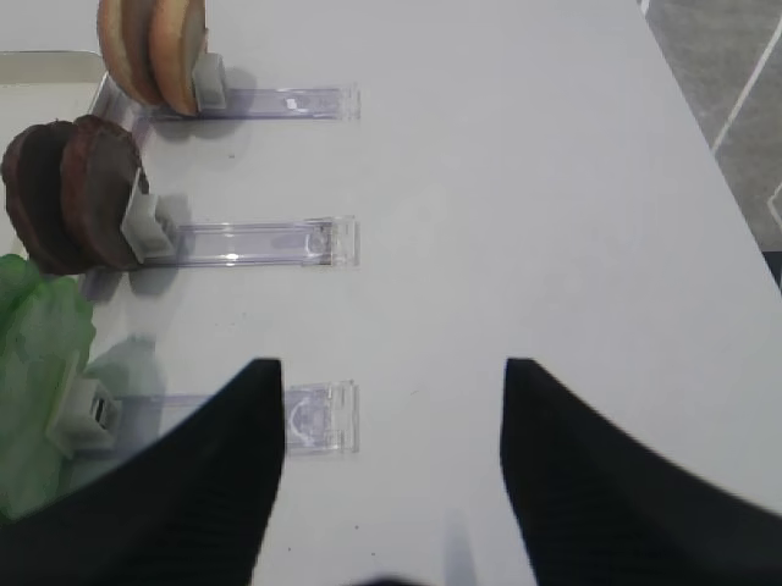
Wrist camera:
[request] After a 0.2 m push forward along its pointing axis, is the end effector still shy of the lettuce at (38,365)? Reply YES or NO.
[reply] NO
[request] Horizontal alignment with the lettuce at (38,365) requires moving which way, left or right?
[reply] Looks like left.
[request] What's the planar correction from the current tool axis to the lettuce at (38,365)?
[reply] It's 0.143 m to the left and 0.056 m down.
